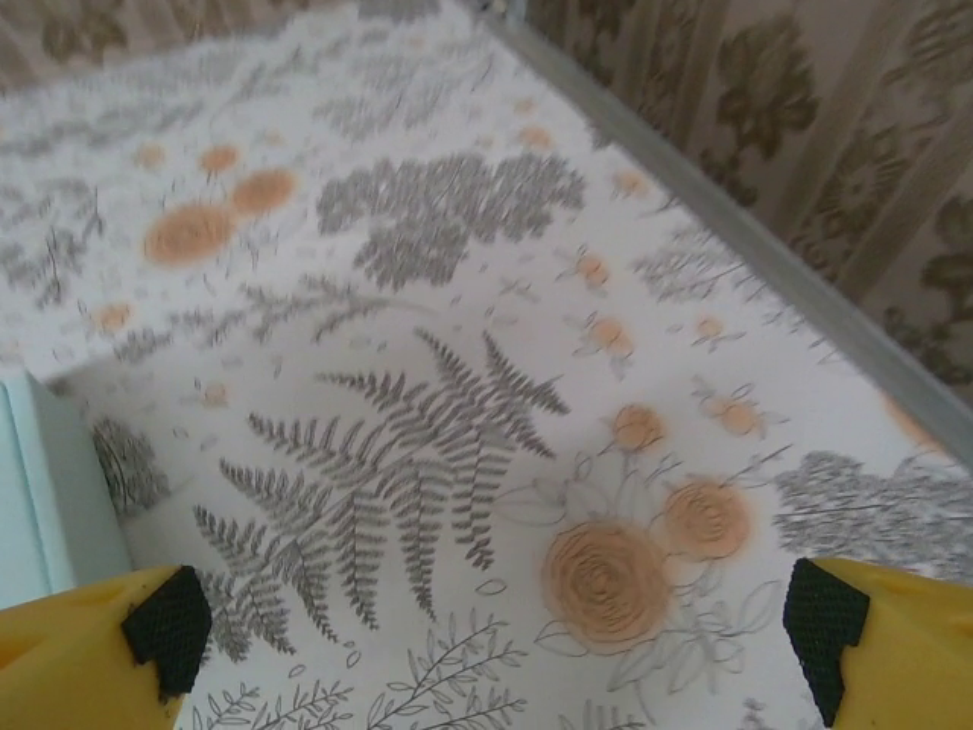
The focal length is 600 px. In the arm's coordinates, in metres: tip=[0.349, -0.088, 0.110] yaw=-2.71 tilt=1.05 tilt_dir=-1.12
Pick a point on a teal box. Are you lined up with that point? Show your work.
Teal box: at (63, 540)
Where the gripper would land if lowered straight down: (504, 678)
Error right in the picture ~ -0.115 m
Error up in the picture ~ 0.028 m
Picture right, in the arm's axes = (cos(yaw), sin(yaw)) = (cos(-2.71), sin(-2.71)) = (-0.908, -0.418)
Picture up, in the arm's axes = (-sin(yaw), cos(yaw)) = (0.418, -0.908)
Move = error right * picture right + error up * picture up = -0.115 * (-0.908, -0.418) + 0.028 * (0.418, -0.908) = (0.116, 0.023) m
Target = tip + move = (0.349, -0.088) + (0.116, 0.023) = (0.465, -0.065) m
Distance to move = sqrt(0.116**2 + 0.023**2) = 0.118 m
Lined up (within 0.02 m)? 0.118 >= 0.02, so no
